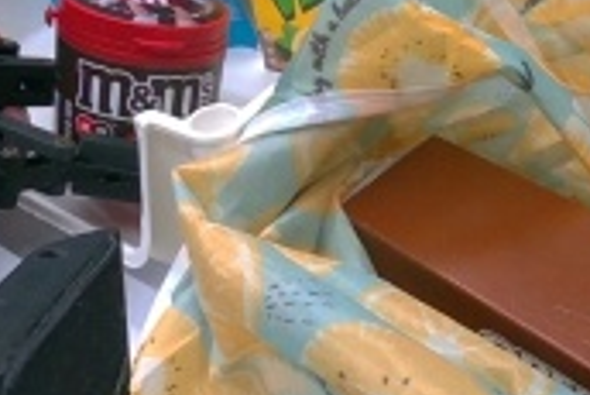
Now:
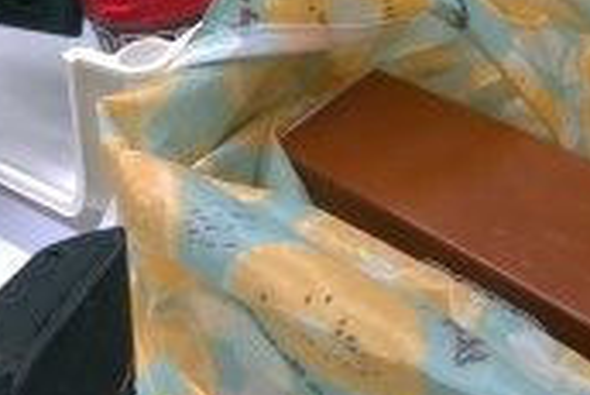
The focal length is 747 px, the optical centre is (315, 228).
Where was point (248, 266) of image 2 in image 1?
[327, 344]
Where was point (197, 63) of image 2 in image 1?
[271, 132]
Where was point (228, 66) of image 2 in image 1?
[300, 134]
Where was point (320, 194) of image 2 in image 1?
[382, 262]
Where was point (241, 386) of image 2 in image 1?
out of view
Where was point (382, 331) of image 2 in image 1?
out of view
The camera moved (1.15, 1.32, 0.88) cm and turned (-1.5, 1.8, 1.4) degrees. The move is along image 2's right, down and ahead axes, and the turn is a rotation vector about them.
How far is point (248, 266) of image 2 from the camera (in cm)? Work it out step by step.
Same point in image 1: (327, 344)
Lens distortion: small
Corrected for the turn = (327, 344) rotated by (1.5, -1.8, -1.4) degrees = (306, 324)
Parallax in x = 306 - 248 = 58 px
Pixels from centre = 306 - 315 = -9 px
Depth = (focal length * move right - pixels from centre * move ahead) / parallax = (747 * 1.15 - (-9) * 0.88) / 58 = (859.05 - (-7.92)) / 58 = 866.97 / 58 = 14.9 cm
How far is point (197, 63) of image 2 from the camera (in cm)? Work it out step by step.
Same point in image 1: (271, 132)
Lens distortion: small
Corrected for the turn = (271, 132) rotated by (1.5, -1.8, -1.4) degrees = (245, 113)
Parallax in y = 113 - 63 = 50 px
Pixels from centre = 113 - 228 = -115 px
Depth = (focal length * move down - pixels from centre * move ahead) / parallax = (747 * 1.32 - (-115) * 0.88) / 50 = (986.04 - (-101.2)) / 50 = 1087.24 / 50 = 21.7 cm
